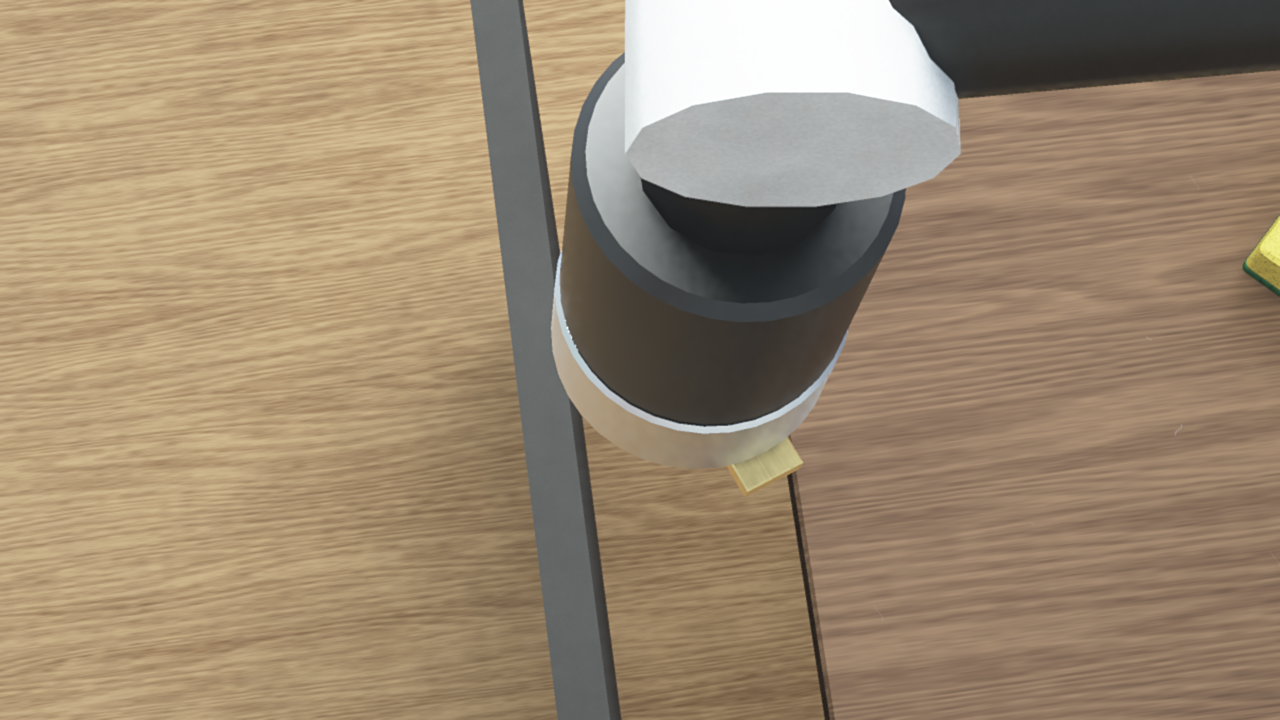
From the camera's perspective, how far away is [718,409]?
1.514 feet

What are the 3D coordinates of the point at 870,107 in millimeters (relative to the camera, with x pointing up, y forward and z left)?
(41, 323, -38)

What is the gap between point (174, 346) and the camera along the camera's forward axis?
64.19 inches

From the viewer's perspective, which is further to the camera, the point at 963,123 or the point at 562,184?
the point at 562,184

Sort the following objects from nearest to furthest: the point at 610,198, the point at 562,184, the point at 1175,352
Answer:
the point at 610,198 → the point at 1175,352 → the point at 562,184

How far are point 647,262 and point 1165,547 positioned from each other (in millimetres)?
565

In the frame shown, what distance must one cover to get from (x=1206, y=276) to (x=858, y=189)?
0.621 m

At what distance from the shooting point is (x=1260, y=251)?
2.990ft

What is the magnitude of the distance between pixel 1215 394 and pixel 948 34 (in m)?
0.643

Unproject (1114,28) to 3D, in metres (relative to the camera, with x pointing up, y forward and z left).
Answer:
(0.053, 0.316, -0.076)

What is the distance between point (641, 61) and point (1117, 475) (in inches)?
24.83

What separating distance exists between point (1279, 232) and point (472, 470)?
2.721ft

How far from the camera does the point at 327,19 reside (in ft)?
5.584

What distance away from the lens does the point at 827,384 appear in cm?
92.7

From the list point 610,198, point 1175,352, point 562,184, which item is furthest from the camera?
point 562,184

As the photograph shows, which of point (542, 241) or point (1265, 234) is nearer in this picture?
point (542, 241)

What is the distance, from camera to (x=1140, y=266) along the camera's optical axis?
94.1cm

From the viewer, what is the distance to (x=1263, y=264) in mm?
919

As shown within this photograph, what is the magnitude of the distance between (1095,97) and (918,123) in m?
0.662

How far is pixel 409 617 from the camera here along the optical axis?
1574 millimetres

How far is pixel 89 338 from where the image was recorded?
163.2 cm

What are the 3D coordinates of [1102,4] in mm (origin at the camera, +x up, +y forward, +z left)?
(57, 314, -74)

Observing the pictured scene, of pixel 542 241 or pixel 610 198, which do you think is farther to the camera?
pixel 542 241
